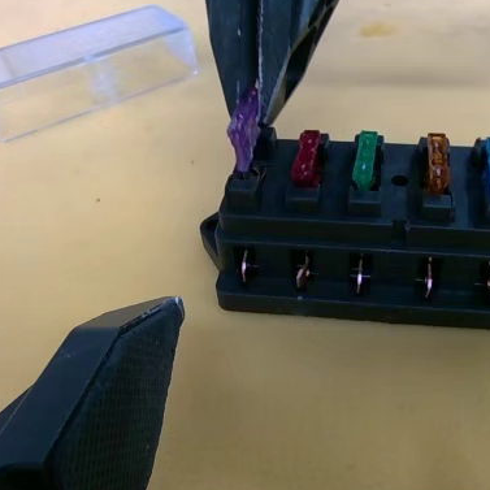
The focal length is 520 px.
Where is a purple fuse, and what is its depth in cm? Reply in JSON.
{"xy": [245, 129], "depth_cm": 12.9}
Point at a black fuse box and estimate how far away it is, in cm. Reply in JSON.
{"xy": [399, 242], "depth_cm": 13.0}
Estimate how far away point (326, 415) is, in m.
0.121
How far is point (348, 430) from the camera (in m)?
0.118
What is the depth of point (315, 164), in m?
0.132
